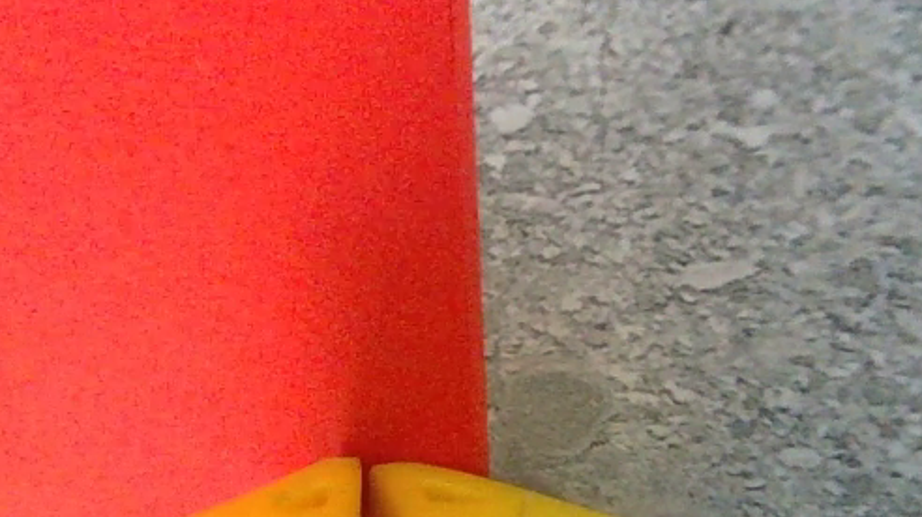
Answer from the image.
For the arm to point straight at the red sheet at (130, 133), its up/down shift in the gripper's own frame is 45 mm up.
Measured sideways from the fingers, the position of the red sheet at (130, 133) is 29 mm left.
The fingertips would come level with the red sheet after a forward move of 8 mm.
